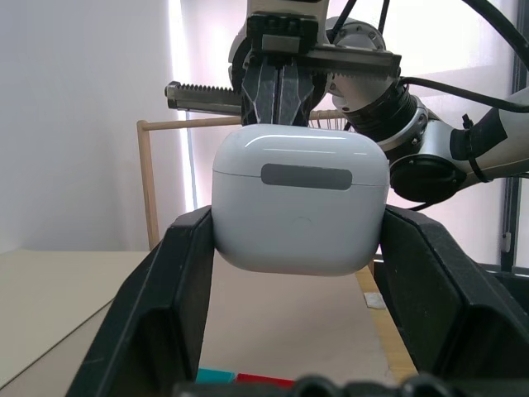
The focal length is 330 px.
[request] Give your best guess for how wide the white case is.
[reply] 4.8 centimeters wide.
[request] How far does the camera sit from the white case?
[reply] The white case sits about 8.7 centimeters away.
